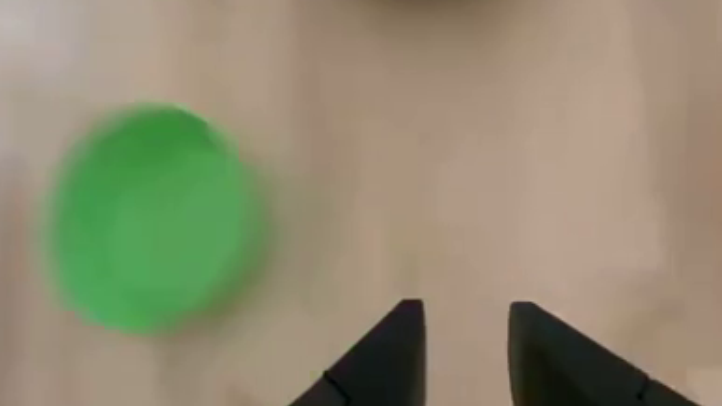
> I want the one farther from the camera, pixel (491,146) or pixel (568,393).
Pixel (491,146), I'd say.
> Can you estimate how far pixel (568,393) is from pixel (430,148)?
I get 25.3 cm.
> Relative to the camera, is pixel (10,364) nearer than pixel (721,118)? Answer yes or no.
no
